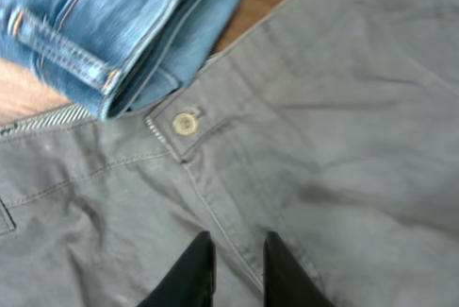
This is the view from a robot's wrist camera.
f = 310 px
Query: Quick one: lateral offset from the jaws to the grey cloth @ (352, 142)? Report lengths in inches.
Result: Close to 4 inches to the right.
Query: Determine the axial distance between the fingertips and the button. Report lengths in inches.
Result: About 5 inches along the axis.
Query: What's the distance from my viewpoint to the grey cloth? Report lengths in inches.
Result: 10 inches, roughly.
Query: Would you say the button is left or right of the gripper?
Result: My answer: left.
